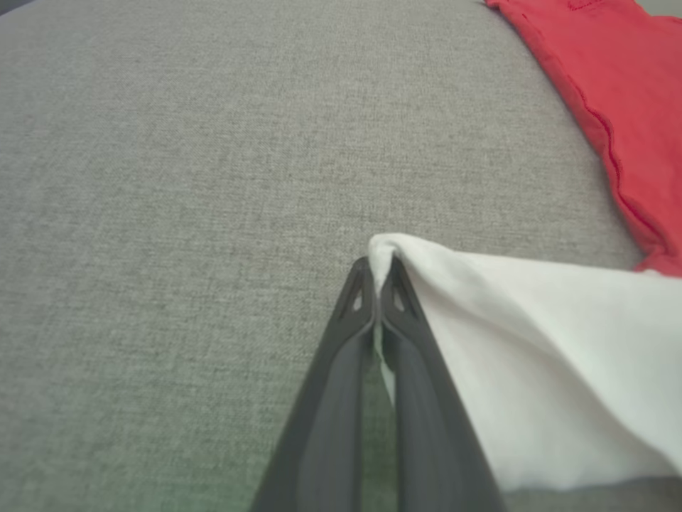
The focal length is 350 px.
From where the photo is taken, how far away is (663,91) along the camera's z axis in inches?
6.38

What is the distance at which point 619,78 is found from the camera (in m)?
0.17

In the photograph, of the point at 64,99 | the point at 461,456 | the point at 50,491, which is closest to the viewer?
the point at 461,456

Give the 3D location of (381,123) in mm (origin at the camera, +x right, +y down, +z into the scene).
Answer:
(18, -59, 149)

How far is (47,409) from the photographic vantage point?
0.09 meters

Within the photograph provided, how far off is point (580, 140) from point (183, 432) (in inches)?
7.18

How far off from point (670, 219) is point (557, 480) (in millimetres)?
102

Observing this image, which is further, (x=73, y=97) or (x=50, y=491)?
(x=73, y=97)

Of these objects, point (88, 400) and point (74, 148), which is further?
point (74, 148)

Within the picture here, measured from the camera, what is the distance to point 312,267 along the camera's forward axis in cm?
11.2

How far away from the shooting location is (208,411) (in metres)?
0.09

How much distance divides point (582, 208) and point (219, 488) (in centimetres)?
14.5

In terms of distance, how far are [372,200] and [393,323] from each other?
0.197ft

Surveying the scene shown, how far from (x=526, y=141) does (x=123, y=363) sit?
0.17 meters

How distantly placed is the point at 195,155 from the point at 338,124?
0.06m

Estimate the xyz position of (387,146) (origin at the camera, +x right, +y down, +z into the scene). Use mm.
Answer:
(19, -46, 141)

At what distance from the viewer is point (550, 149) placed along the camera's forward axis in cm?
14.0

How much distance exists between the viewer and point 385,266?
0.09 metres

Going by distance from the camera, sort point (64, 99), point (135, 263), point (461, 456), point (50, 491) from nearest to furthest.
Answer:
point (461, 456) < point (50, 491) < point (135, 263) < point (64, 99)

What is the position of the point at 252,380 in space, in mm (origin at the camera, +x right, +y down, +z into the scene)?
(-24, 34, 96)

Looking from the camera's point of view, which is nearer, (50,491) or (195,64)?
(50,491)

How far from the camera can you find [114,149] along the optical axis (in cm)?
14.4

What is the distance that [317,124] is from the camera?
150mm
